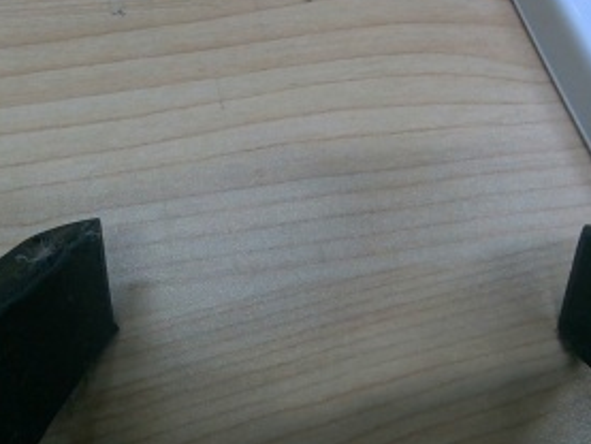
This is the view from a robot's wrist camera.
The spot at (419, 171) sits 11 centimeters from the camera.
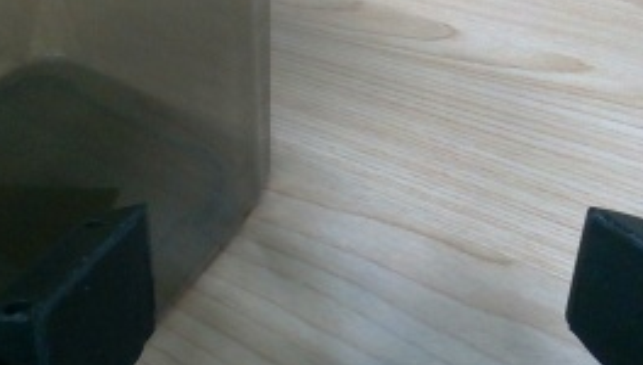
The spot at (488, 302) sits 14 centimeters from the camera.
